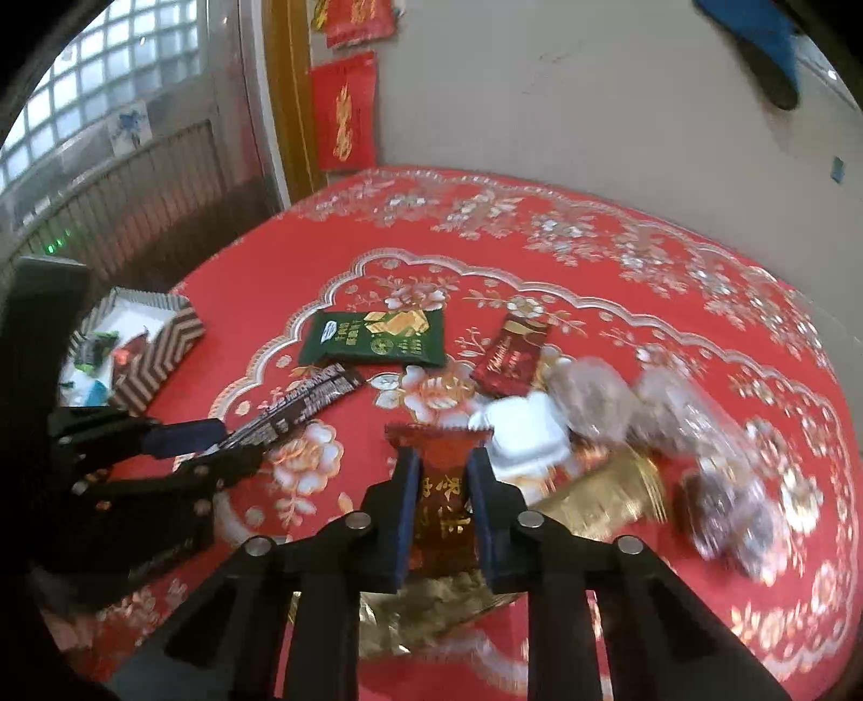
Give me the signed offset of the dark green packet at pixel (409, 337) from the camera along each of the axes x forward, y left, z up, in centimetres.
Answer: (21.9, 2.0, 2.2)
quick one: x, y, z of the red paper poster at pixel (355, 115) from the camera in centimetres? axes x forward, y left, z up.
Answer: (49.5, 16.6, 50.3)
